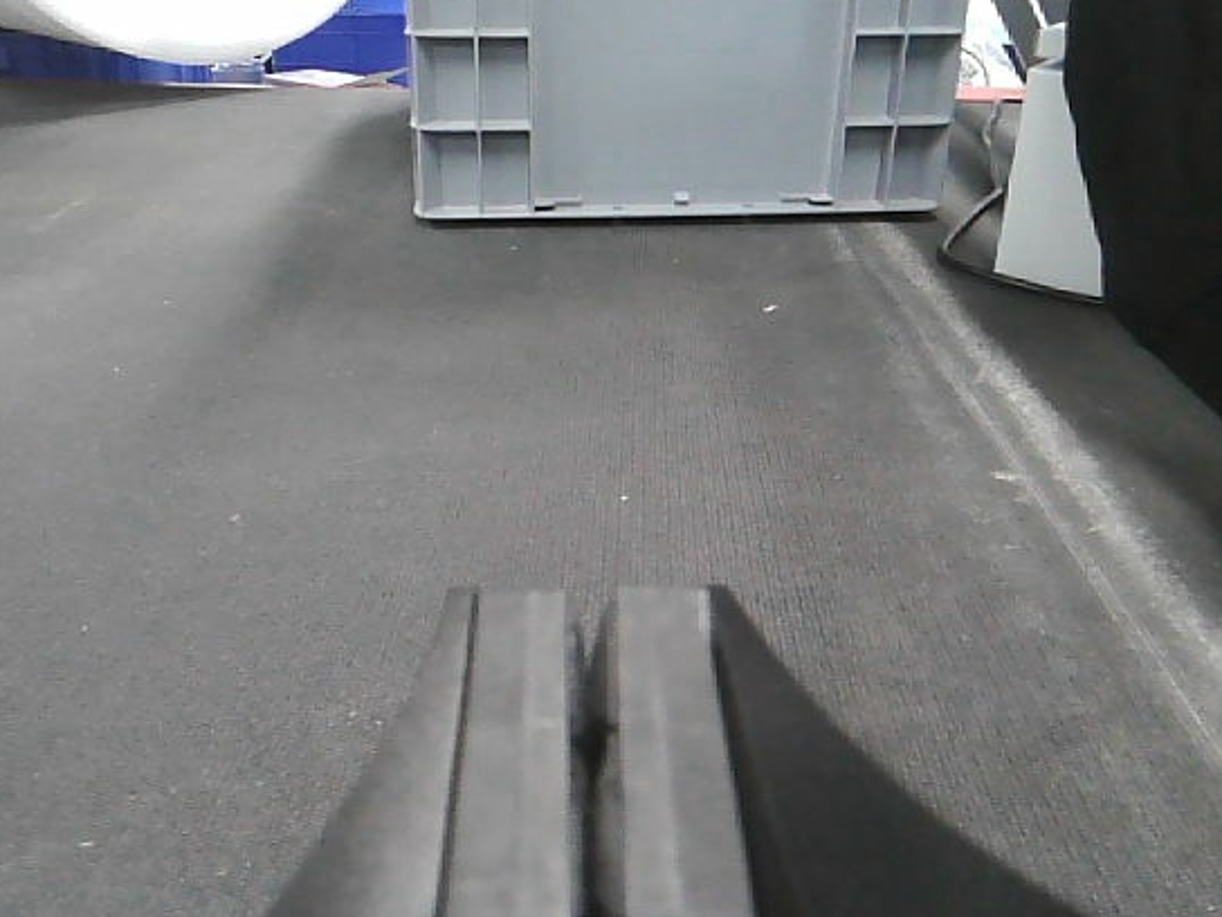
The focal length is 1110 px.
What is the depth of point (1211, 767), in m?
0.31
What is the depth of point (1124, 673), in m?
0.35
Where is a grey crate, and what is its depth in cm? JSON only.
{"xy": [639, 50], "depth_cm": 77.8}
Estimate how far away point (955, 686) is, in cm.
34.5
